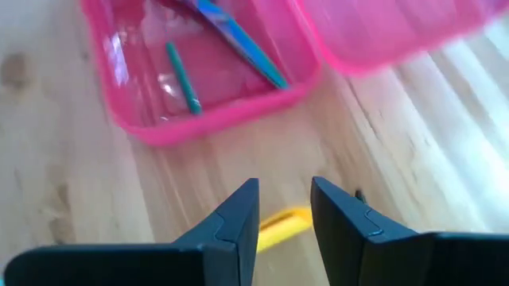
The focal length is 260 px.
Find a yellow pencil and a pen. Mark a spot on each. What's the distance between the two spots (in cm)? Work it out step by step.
Yellow pencil: at (280, 226), depth ≈ 16.7 cm
Pen: at (182, 77), depth ≈ 19.7 cm
Offset across the image ≈ 12.8 cm
Depth offset = 19.7 - 16.7 = 3.0 cm
Total distance = √(offset across the image² + depth offset²) = √(12.8² + 3.0²) = 13.1 cm
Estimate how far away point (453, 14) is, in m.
0.252
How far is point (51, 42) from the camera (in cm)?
20.3
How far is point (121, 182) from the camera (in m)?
0.173
